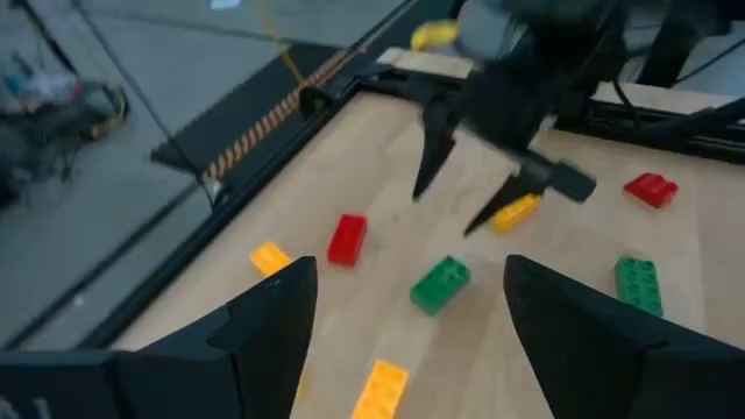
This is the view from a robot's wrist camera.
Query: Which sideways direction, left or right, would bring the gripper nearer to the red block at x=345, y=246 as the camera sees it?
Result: left
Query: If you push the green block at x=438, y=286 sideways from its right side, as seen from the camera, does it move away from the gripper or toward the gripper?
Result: toward the gripper
